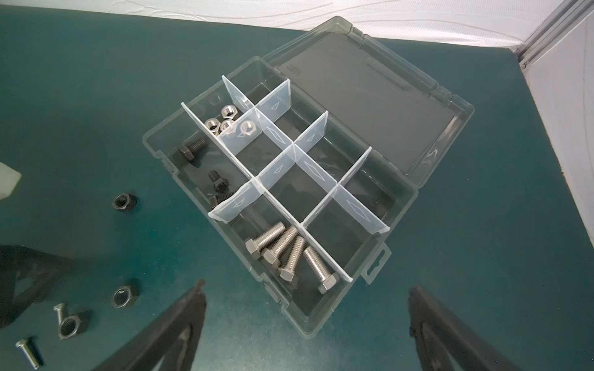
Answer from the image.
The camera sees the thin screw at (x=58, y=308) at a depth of twenty-four centimetres.
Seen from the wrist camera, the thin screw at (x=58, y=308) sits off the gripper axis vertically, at fourteen centimetres down.
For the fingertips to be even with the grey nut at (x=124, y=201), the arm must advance eighteen centimetres.
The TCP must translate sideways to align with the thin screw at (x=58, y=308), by twenty-eight centimetres left.
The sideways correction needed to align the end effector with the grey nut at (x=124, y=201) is twenty-four centimetres left.
